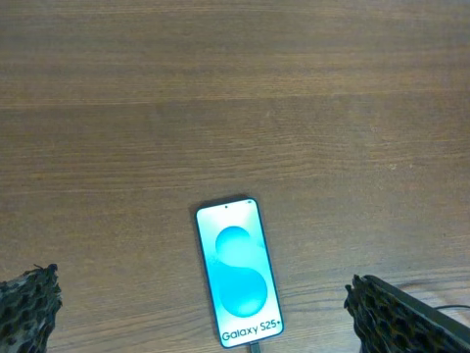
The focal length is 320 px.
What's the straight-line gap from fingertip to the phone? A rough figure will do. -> 282 mm.
